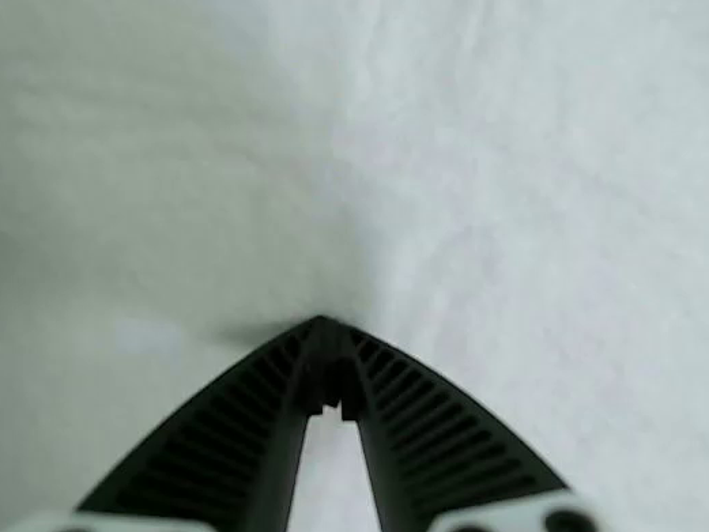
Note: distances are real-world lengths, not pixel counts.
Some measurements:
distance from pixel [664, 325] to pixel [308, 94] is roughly 0.113 metres
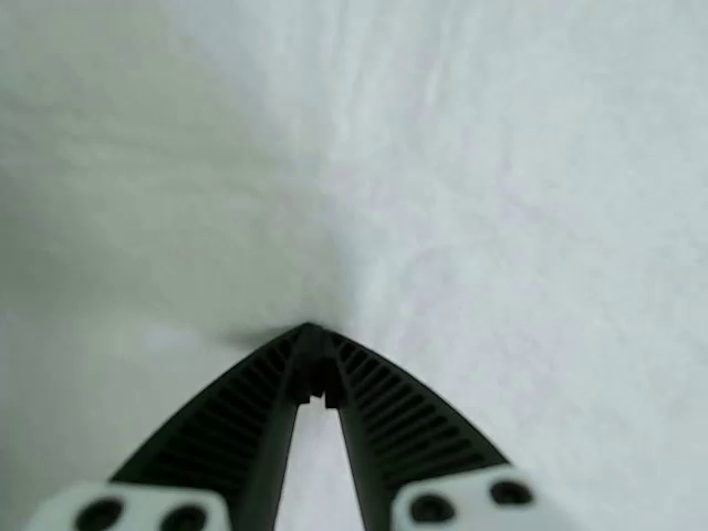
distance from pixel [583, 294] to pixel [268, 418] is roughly 0.111 metres
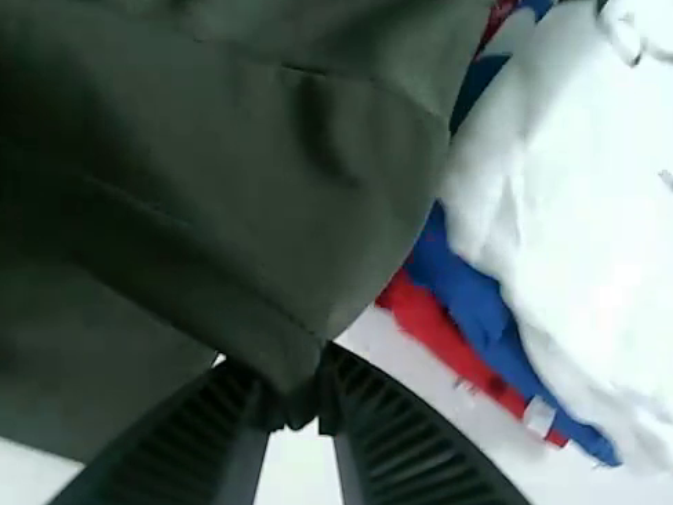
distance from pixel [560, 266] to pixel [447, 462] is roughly 0.111 metres
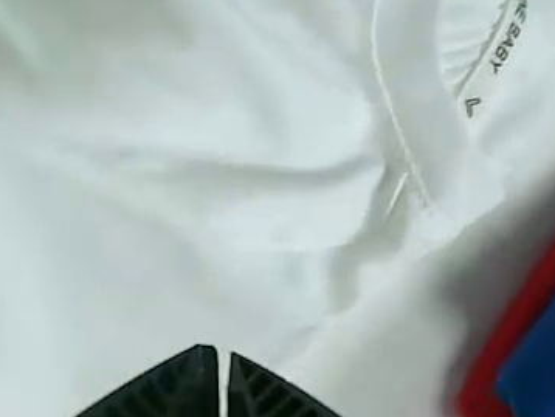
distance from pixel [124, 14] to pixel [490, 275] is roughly 0.137 metres
